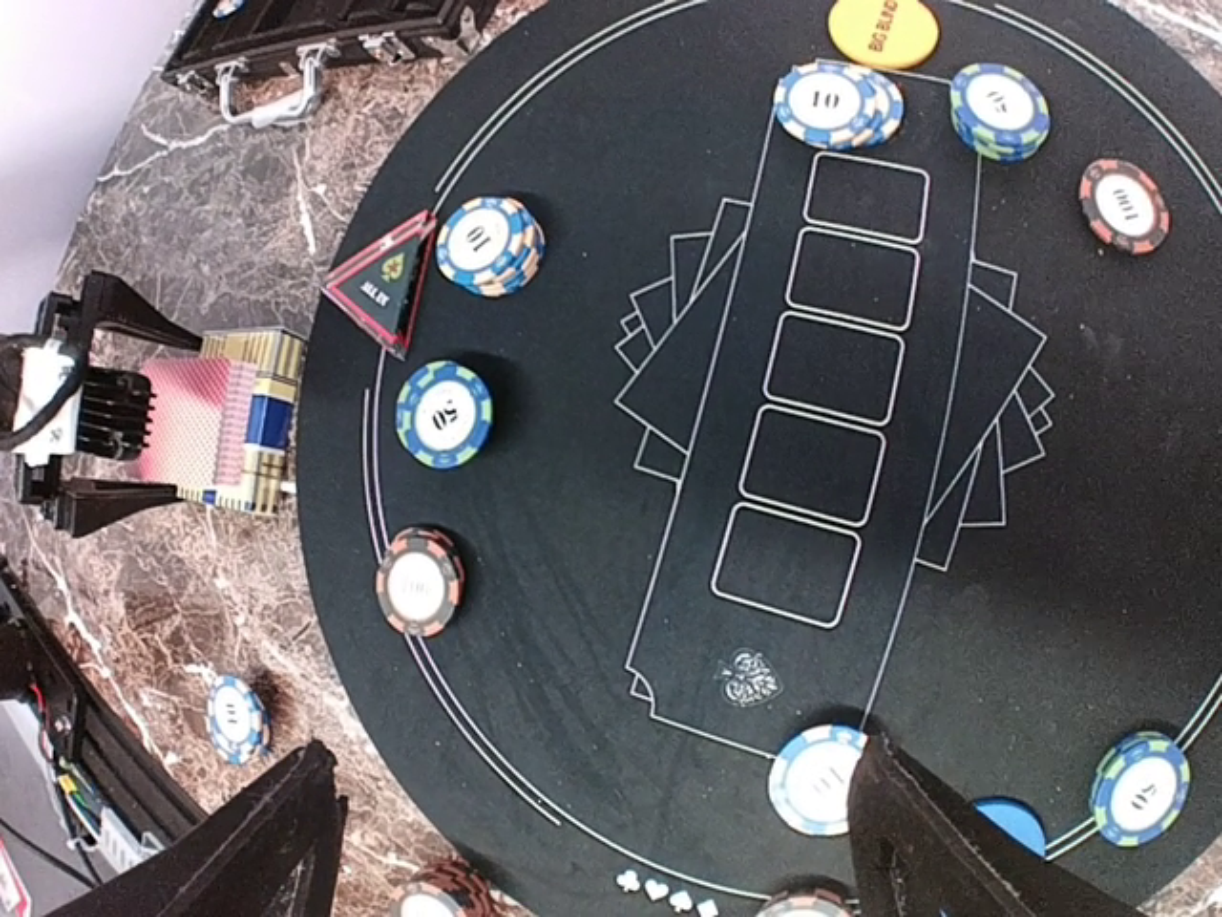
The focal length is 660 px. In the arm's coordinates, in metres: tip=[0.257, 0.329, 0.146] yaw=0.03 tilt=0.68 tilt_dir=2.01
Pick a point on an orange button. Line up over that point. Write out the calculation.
Orange button: at (883, 29)
Where the gripper would land: (715, 669)
Offset right in the picture ≈ 0.092 m
Offset up in the picture ≈ 0.255 m
Picture right, in the arm's axes = (cos(yaw), sin(yaw)) = (cos(0.03), sin(0.03)) = (1.000, 0.030)
Picture up, in the arm's axes = (-sin(yaw), cos(yaw)) = (-0.030, 1.000)
Move = offset right × picture right + offset up × picture up = 0.092 × (1.000, 0.030) + 0.255 × (-0.030, 1.000) = (0.084, 0.258) m
New position = tip + move = (0.257, 0.329) + (0.084, 0.258) = (0.341, 0.587) m
Length of the move = √(0.084² + 0.258²) = 0.271 m
Lined up before the move (within 0.02 m)? 0.271 ≥ 0.02, so no
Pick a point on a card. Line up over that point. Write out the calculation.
Card: at (189, 407)
Where the gripper would land: (715, 669)
Offset right in the picture ≈ -0.246 m
Offset up in the picture ≈ 0.109 m
Picture right, in the arm's axes = (cos(yaw), sin(yaw)) = (cos(0.03), sin(0.03)) = (1.000, 0.030)
Picture up, in the arm's axes = (-sin(yaw), cos(yaw)) = (-0.030, 1.000)
Move = offset right × picture right + offset up × picture up = -0.246 × (1.000, 0.030) + 0.109 × (-0.030, 1.000) = (-0.249, 0.102) m
New position = tip + move = (0.257, 0.329) + (-0.249, 0.102) = (0.008, 0.431) m
Length of the move = √((-0.249)² + 0.102²) = 0.269 m
Lined up before the move (within 0.02 m)? 0.269 ≥ 0.02, so no
